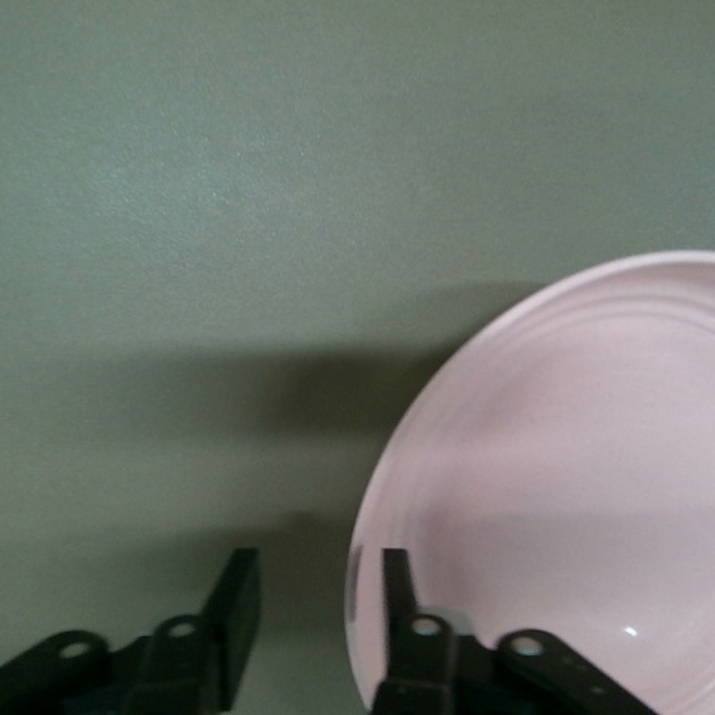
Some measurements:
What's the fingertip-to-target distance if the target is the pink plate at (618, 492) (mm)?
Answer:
approx. 117 mm
